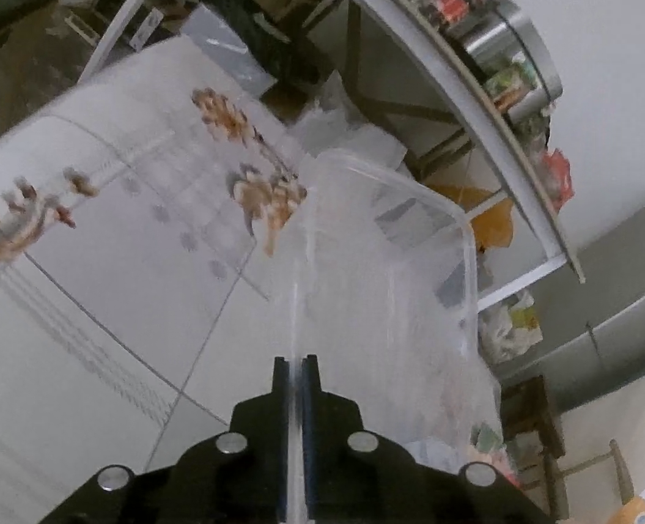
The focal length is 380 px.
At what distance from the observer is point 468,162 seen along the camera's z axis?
1.75m

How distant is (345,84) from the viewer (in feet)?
5.06

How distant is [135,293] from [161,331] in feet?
0.08

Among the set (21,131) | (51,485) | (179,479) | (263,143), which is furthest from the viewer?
(263,143)

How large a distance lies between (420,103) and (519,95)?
110.6 cm

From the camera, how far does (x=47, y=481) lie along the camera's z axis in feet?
0.29

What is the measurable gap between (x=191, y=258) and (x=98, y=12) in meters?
1.45

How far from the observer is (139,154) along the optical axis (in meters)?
0.22

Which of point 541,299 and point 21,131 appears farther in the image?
point 541,299

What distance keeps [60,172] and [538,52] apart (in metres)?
0.82

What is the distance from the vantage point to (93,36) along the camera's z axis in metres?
0.96

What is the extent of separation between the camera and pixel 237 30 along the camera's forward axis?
2.528ft

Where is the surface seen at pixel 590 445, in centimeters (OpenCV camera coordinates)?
(138.5, 88.6, 136.5)

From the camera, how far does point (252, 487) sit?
2.63 inches

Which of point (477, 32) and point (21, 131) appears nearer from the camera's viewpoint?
point (21, 131)

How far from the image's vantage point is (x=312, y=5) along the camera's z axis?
1.29 metres

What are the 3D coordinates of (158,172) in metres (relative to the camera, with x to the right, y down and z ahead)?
(-0.107, -0.061, 0.227)
